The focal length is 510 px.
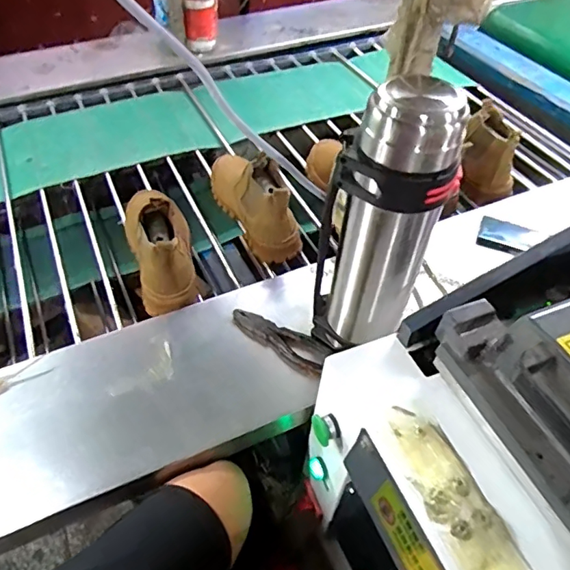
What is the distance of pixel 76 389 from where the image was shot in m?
0.72

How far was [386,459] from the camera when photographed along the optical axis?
20.89 inches

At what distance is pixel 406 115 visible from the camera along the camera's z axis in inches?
20.15

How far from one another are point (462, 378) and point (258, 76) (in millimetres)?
1308

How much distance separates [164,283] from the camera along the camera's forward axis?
806 mm

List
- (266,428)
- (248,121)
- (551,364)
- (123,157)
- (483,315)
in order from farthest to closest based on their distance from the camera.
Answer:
(248,121) > (123,157) > (266,428) > (483,315) > (551,364)

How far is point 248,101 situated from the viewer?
161.1 centimetres

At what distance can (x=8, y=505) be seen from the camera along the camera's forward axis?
61.8cm

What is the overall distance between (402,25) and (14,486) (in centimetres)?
73.0

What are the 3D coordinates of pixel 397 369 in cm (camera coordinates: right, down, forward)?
(12.8, 9.7, 59.5)

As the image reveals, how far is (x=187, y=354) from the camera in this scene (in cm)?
77.1

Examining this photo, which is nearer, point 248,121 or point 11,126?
point 11,126

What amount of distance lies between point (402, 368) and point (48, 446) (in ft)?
1.55

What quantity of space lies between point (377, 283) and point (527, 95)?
1.07m

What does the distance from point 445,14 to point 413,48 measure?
0.151 ft

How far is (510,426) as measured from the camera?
512 mm

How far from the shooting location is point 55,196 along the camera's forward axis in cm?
148.2

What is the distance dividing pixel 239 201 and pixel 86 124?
1.777 ft

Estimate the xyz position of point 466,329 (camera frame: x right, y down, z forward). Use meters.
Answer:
(0.193, 0.047, 0.558)

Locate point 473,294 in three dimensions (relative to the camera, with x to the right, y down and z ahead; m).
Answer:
(0.214, 0.010, 0.597)

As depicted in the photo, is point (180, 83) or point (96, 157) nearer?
point (96, 157)

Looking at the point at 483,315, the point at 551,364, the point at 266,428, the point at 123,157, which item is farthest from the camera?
the point at 123,157

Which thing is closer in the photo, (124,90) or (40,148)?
(40,148)
